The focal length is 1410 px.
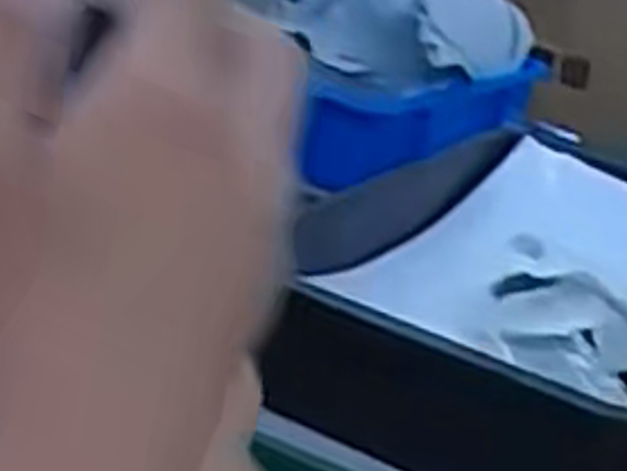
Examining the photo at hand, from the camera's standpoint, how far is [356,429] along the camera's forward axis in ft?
2.604

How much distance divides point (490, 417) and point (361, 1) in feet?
1.621

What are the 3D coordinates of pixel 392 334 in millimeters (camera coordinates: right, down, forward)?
(42, 52, 738)

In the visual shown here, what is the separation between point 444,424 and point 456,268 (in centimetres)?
18.8

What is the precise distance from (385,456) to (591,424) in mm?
130

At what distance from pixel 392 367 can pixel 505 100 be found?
1.861 ft

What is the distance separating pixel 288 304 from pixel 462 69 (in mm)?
506

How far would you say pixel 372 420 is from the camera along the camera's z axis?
78.5 centimetres

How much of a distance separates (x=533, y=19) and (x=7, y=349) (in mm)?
1171

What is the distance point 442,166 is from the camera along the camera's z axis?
1022 mm

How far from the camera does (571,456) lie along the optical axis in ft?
2.415

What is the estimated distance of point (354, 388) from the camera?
0.778m

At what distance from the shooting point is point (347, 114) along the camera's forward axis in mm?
1145

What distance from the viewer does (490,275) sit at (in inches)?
36.15

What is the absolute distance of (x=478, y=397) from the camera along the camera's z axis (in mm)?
741

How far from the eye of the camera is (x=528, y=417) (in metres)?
0.734

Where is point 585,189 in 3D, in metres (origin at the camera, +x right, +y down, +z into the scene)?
(0.199, -0.034, 1.027)

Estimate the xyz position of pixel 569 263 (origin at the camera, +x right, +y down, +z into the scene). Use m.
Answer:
(0.161, 0.018, 0.884)
